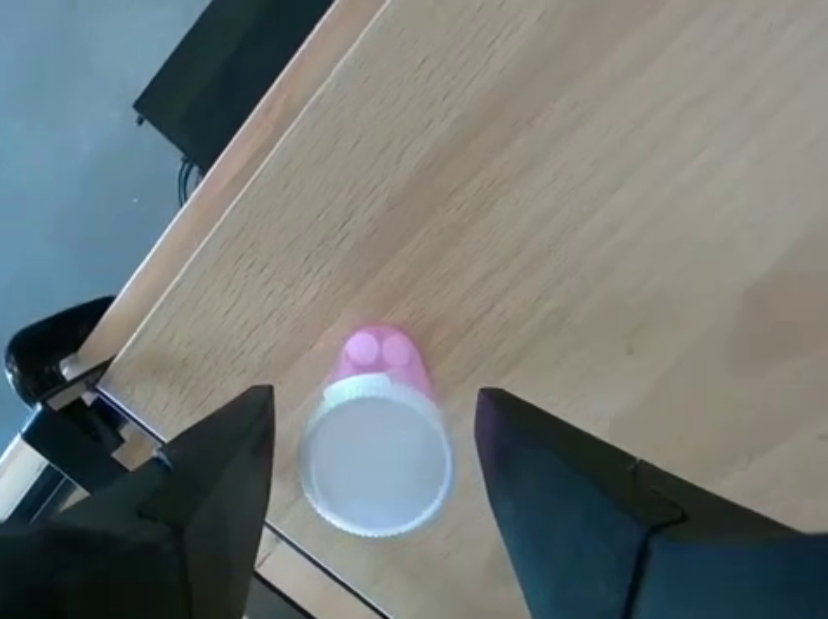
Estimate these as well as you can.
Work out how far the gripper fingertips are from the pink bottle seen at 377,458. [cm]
1.7 cm
